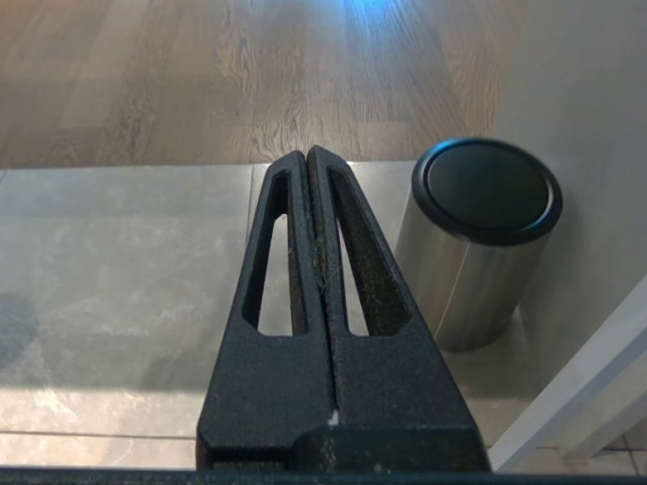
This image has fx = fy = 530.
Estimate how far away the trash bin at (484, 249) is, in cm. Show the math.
Real size ≈ 19.5 cm
Edge pixels: (404, 212), (531, 272)
Size in pixels = √((531 - 404)² + (272 - 212)²) = 140 px
Depth = focal length × real size / size in pixels = 530 × 19.5 / 140 = 73.8 cm
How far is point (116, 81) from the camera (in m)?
1.452
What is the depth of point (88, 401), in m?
0.884
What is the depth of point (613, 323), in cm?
34.1
